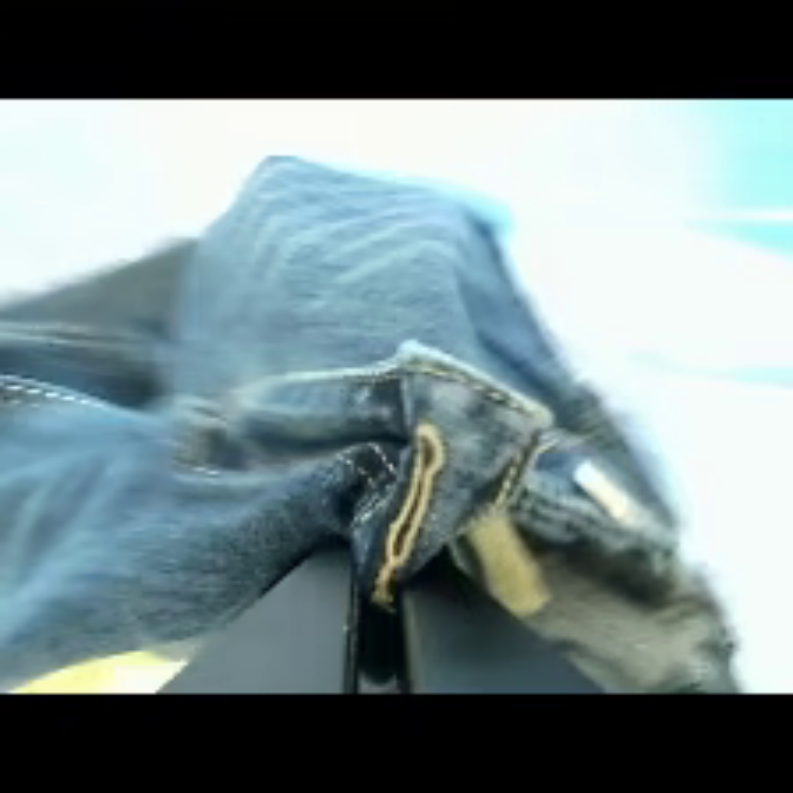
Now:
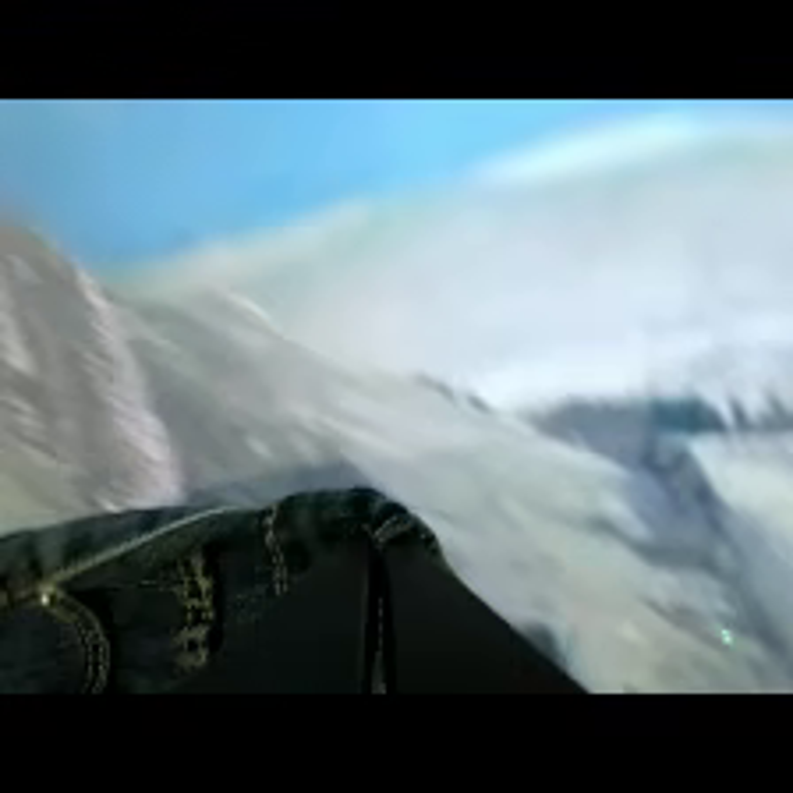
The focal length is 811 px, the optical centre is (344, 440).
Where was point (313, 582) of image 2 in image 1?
on the gripper
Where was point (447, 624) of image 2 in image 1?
on the gripper
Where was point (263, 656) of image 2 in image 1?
on the gripper
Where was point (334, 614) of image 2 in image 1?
on the gripper
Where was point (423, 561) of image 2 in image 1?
on the gripper
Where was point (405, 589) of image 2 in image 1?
on the gripper
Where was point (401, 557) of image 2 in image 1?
on the gripper
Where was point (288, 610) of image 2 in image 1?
on the gripper
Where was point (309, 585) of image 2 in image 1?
on the gripper
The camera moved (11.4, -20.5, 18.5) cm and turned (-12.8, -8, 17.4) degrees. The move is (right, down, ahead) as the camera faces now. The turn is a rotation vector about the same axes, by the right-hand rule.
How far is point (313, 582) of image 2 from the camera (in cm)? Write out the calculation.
Match in image 1: it moves with the camera, so can't triangulate
Depth ~ 13.1 cm
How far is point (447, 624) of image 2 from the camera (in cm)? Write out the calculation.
Match in image 1: it moves with the camera, so can't triangulate
Depth ~ 11.1 cm
